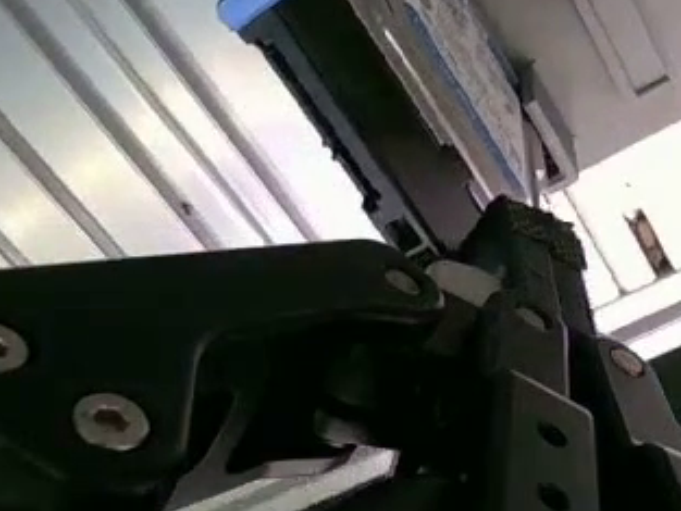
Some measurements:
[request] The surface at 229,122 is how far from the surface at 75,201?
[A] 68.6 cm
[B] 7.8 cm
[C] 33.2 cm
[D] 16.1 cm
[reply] B
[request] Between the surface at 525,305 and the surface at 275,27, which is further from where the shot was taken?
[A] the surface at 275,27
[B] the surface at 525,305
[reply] A
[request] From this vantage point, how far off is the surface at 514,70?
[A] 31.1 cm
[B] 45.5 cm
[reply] A
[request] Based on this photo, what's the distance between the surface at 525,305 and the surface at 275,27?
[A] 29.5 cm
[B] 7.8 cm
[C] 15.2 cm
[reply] B
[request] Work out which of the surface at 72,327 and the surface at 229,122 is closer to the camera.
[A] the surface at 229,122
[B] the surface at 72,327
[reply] B
